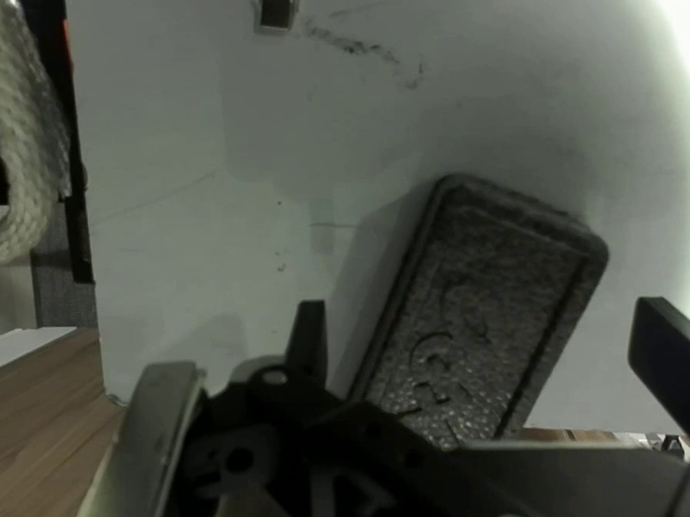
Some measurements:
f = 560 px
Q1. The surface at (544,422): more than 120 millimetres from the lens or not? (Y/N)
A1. Y

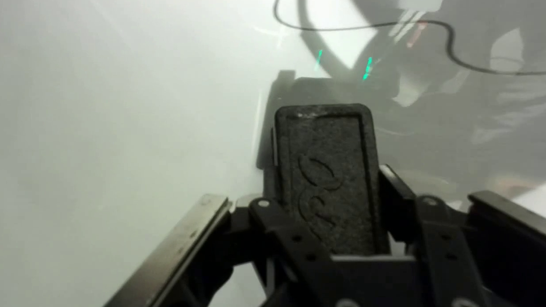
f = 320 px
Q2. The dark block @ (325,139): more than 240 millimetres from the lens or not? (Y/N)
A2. N

